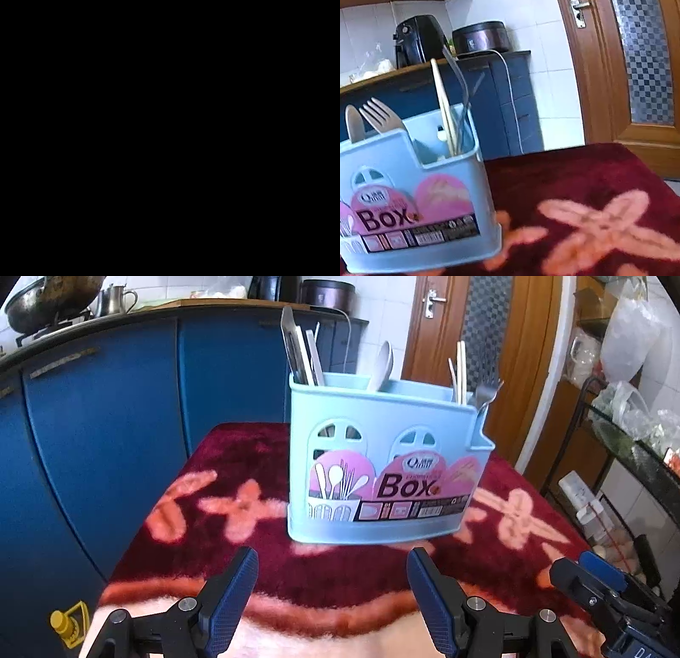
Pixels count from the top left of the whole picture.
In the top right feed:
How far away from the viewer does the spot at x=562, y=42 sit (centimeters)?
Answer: The distance between the lens and the spot at x=562, y=42 is 148.1 cm.
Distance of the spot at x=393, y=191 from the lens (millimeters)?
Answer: Looking through the camera, the spot at x=393, y=191 is about 211 mm away.
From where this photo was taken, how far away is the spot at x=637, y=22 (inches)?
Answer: Seen from the camera, the spot at x=637, y=22 lies at a depth of 47.3 in.
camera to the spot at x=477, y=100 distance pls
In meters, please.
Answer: The spot at x=477, y=100 is at a depth of 1.213 m.
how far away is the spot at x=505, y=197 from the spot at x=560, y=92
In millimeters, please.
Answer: Measured point to point, the spot at x=560, y=92 and the spot at x=505, y=197 are 1342 mm apart.
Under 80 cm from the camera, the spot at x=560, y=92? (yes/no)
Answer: no
